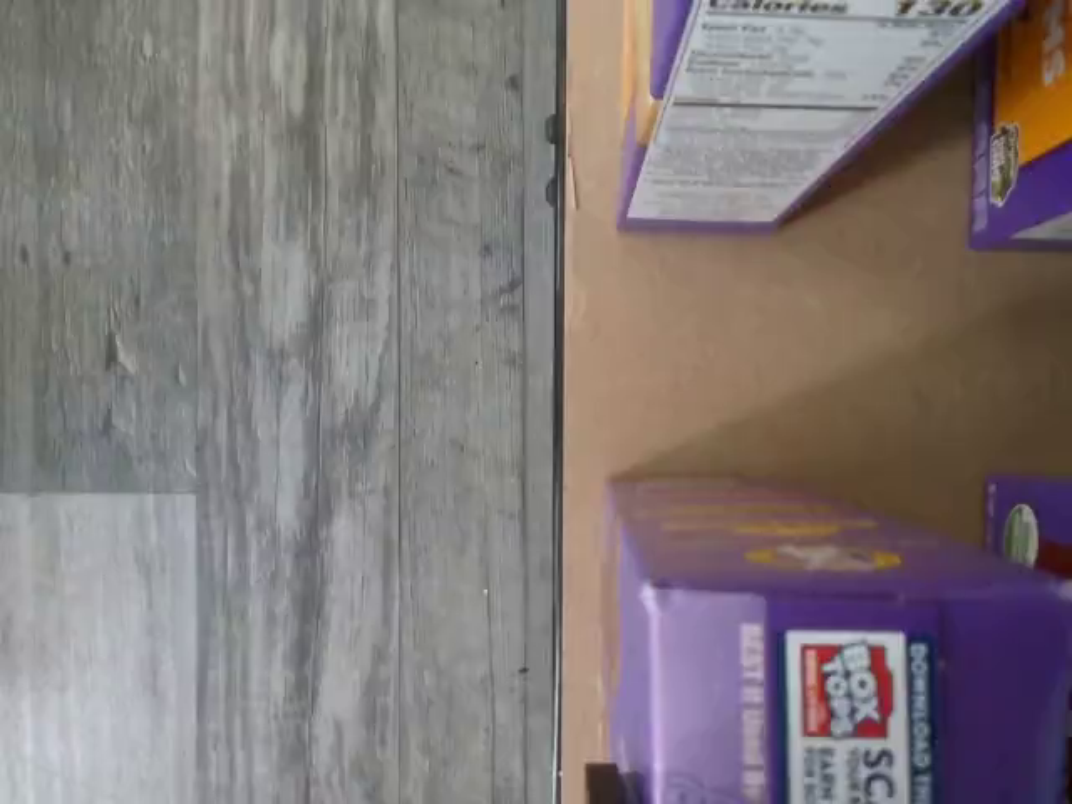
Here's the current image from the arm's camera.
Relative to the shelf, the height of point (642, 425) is 0.0 in.
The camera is 12.3 in above the shelf.
